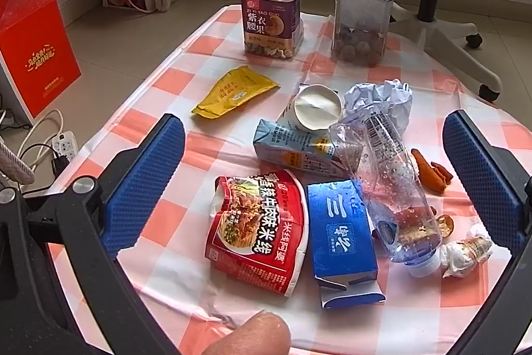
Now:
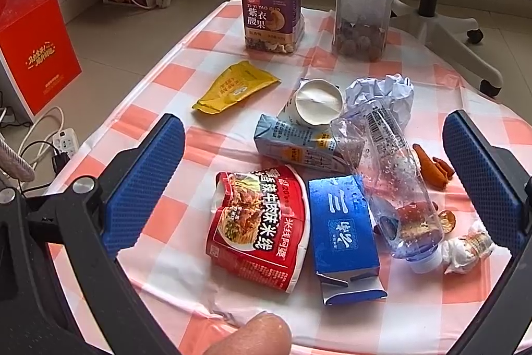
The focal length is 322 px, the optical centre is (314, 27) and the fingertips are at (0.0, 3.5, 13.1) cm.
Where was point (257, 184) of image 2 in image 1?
[256, 189]
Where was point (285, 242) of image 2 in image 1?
[283, 246]
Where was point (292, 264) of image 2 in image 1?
[291, 268]
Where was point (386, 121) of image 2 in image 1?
[384, 127]
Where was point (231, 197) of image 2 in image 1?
[231, 201]
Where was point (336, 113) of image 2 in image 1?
[335, 118]
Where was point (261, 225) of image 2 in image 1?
[259, 229]
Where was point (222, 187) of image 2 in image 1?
[222, 191]
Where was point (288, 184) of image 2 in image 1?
[287, 188]
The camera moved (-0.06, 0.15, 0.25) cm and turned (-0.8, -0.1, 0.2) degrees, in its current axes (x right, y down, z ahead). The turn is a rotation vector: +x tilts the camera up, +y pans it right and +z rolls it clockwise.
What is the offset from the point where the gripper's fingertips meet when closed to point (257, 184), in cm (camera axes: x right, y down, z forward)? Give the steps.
In image 1: (256, 189)
Lens distortion: too large to triangulate
Estimated depth ≈ 28.5 cm
Right of the camera ≈ -5.6 cm
Down from the camera ≈ 15.3 cm
From the fingertips = (right, down, depth) - fingertips = (-5.6, 15.3, 28.5) - (0.0, 3.5, 13.1) = (-5.6, 11.8, 15.4) cm
Between the fingers? no
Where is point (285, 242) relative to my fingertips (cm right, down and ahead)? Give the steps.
In image 1: (283, 246)
Lens distortion: too large to triangulate
Estimated depth ≈ 23.6 cm
Right of the camera ≈ -2.6 cm
Down from the camera ≈ 18.8 cm
From the fingertips = (right, down, depth) - fingertips = (-2.6, 18.8, 23.6) - (0.0, 3.5, 13.1) = (-2.6, 15.3, 10.5) cm
Between the fingers? no
